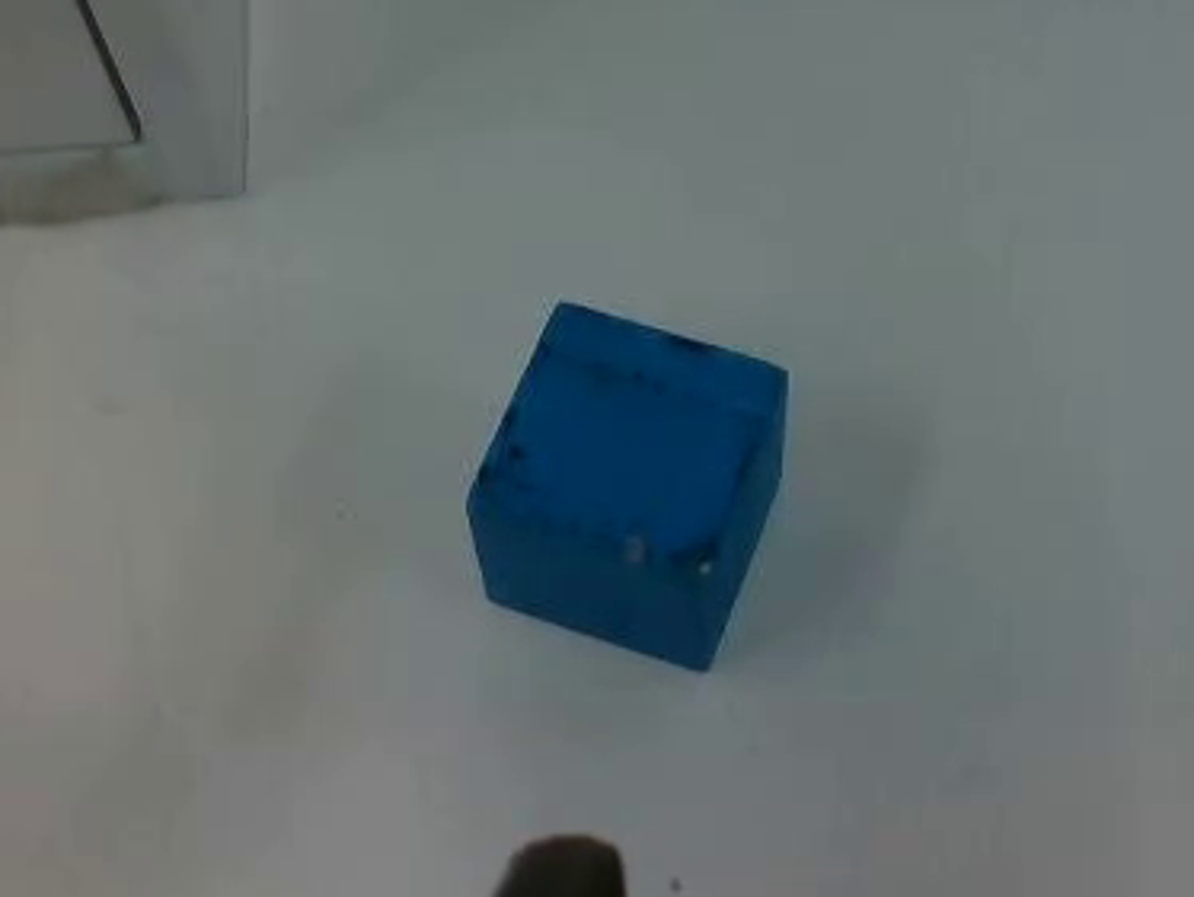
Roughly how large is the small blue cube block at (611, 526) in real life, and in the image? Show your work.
Physical size ~ 6.6 cm
Edges: (577, 630), (675, 337)
Size in pixels = sqrt((675 - 577)**2 + (630 - 337)**2) = 309 px
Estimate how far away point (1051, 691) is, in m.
0.41
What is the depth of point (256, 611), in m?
0.41
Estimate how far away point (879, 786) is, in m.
0.40
